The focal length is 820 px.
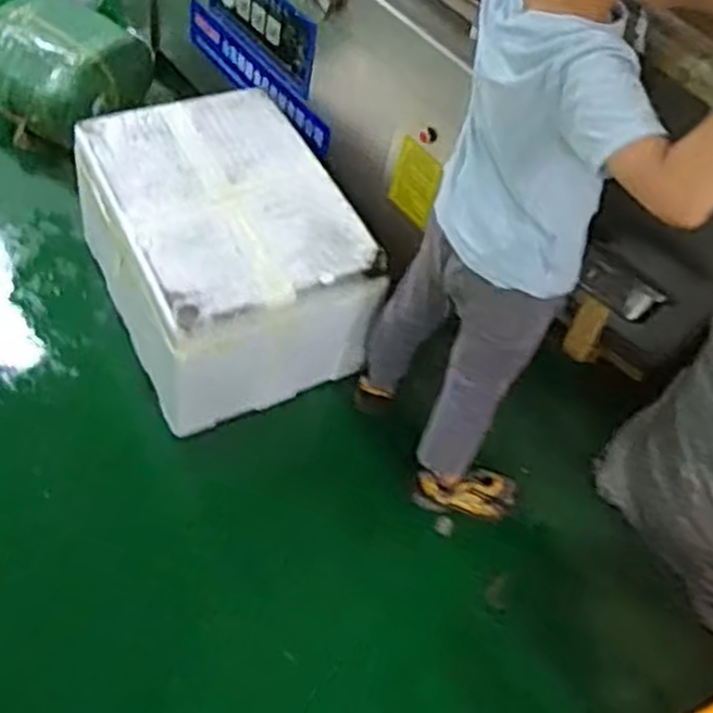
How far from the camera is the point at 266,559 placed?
1725mm

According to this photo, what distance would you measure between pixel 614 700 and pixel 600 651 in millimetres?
84

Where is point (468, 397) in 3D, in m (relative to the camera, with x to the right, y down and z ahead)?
(0.182, 0.063, 1.416)

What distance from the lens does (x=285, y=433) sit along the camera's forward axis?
1.759 metres

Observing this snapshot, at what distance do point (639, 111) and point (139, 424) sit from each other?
3.851 feet

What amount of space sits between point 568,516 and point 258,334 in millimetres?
746

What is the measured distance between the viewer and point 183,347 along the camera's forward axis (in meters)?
1.410

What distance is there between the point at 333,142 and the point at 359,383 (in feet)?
1.737

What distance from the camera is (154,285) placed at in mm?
1446

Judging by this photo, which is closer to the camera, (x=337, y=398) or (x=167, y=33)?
(x=337, y=398)

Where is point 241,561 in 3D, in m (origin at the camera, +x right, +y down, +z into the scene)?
(-0.239, 0.408, 1.717)

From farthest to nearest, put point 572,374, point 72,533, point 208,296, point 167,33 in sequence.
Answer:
1. point 167,33
2. point 572,374
3. point 72,533
4. point 208,296

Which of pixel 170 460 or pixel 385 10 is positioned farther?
pixel 170 460

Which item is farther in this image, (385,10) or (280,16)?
(280,16)

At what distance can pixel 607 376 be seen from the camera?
1846 millimetres

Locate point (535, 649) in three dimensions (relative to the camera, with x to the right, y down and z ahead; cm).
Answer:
(33.2, 54.9, 168.9)

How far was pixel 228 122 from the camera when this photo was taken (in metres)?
1.738

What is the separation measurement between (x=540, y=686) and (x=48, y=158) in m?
1.649

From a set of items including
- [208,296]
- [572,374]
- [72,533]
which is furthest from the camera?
[572,374]

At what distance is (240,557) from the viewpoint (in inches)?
67.61

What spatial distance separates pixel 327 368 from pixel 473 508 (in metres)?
0.403

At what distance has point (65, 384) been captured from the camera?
1756 millimetres

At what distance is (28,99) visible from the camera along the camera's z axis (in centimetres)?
198.4
